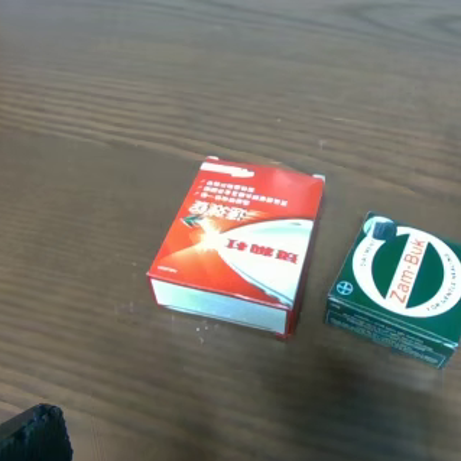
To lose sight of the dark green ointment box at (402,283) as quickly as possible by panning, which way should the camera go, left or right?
left
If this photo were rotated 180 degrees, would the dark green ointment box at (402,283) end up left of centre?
yes
